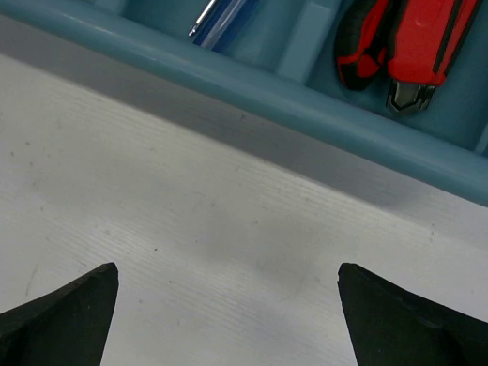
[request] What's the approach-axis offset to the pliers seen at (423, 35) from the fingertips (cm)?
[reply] 13.4 centimetres
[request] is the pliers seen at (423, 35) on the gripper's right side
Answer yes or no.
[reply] yes
